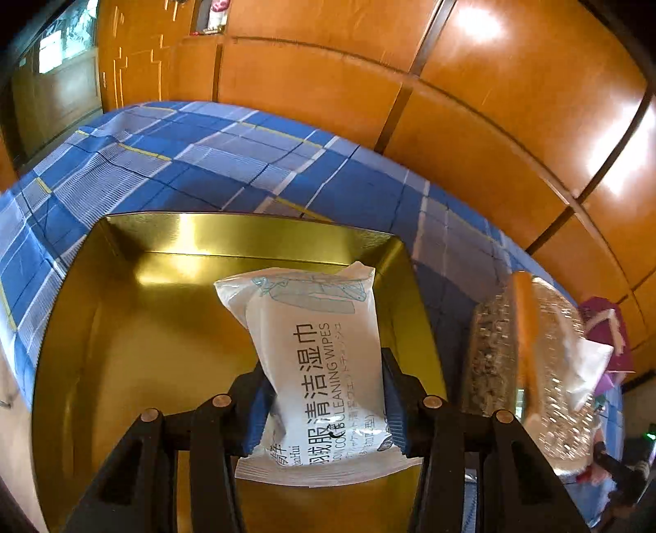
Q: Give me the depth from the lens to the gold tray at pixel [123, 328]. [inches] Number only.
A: 6.2
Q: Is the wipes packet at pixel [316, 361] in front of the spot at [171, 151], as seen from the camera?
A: yes
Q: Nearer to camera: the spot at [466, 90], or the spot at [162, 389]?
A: spot at [162, 389]
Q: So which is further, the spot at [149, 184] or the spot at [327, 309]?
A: spot at [149, 184]
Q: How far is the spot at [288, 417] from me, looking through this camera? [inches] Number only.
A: 3.3
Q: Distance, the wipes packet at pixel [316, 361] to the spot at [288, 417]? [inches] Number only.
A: 1.0
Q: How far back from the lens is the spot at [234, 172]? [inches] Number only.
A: 11.1
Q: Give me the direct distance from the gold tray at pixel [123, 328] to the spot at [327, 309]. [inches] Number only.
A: 7.0
